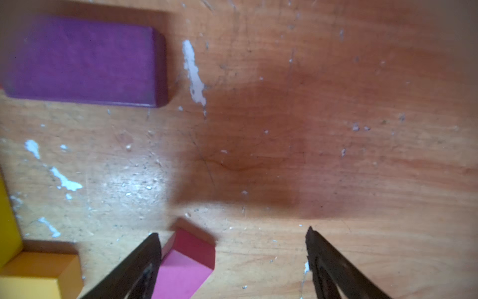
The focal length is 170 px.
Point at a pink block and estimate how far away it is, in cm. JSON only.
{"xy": [186, 268], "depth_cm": 9.6}
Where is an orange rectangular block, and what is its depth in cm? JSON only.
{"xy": [38, 275], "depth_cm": 9.3}
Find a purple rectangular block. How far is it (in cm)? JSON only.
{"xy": [77, 60], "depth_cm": 6.5}
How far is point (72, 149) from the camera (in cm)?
8.8
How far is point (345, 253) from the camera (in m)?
0.119
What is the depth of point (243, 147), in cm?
9.3
